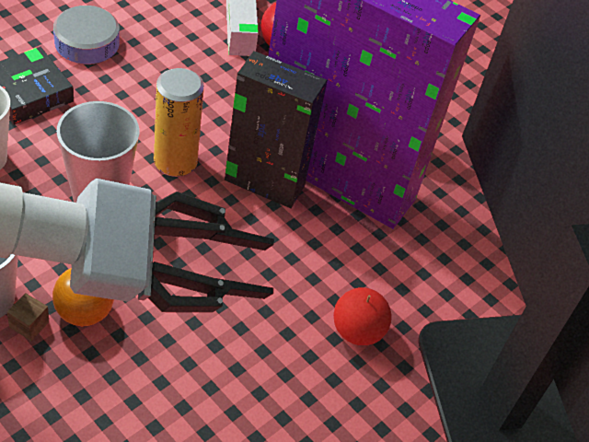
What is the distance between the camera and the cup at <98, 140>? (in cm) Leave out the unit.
115.0
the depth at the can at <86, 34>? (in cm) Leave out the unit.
129.5
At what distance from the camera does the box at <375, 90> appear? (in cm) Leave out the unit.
107.5
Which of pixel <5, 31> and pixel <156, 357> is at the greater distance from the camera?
pixel <5, 31>
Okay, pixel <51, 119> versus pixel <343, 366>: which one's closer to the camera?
pixel <343, 366>
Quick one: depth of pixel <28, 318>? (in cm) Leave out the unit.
102.6
